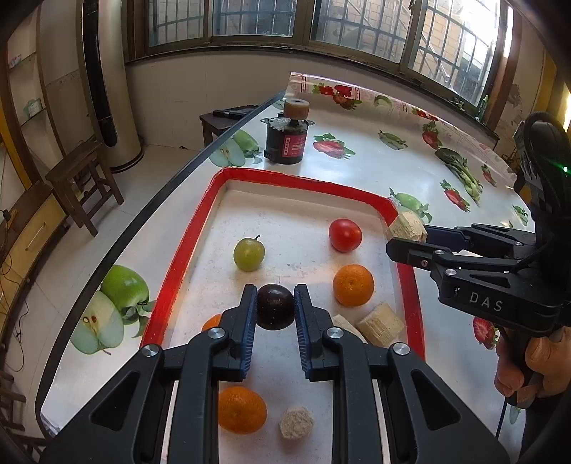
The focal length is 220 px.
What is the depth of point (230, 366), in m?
0.065
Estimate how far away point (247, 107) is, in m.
1.152
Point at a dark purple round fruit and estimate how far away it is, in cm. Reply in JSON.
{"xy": [276, 314], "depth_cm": 10.7}
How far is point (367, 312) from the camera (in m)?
0.176
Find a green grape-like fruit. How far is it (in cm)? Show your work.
Position in the image: (248, 252)
Opposite edges: (246, 237), (252, 270)
Span in the image = √((252 − 246)² + (270 − 237)²) = 34 px
True span ≈ 2.8 cm
Depth = focal length × true span / span in the image = 220 × 2.8 / 34 = 18.1 cm
